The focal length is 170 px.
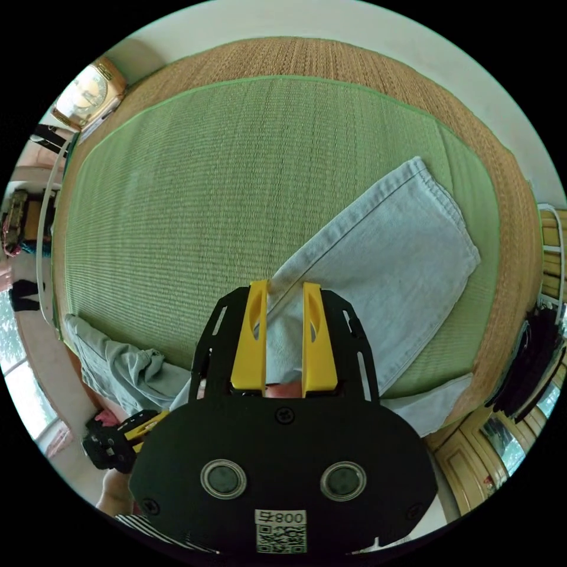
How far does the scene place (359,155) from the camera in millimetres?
153

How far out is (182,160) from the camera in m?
0.155

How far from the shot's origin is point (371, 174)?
0.511 feet

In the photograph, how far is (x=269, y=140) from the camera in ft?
0.513

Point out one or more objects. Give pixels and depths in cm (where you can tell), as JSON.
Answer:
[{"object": "mat", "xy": [224, 177], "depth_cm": 15.1}, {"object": "jeans", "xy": [390, 260]}, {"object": "clock", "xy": [88, 94]}]

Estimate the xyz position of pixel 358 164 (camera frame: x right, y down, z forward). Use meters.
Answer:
(0.088, -0.150, 0.155)

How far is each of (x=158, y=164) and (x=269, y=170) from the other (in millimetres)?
182

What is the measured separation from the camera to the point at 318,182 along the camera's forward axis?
0.157 meters

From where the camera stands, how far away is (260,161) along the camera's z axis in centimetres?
15.2

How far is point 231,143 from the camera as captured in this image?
0.157 metres

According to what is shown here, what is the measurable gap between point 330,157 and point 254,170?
0.091 metres

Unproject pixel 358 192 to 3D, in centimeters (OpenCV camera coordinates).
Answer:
(8.4, -11.0, 16.0)

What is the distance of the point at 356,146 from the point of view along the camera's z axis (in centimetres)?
15.2

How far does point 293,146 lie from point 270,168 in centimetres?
4.6
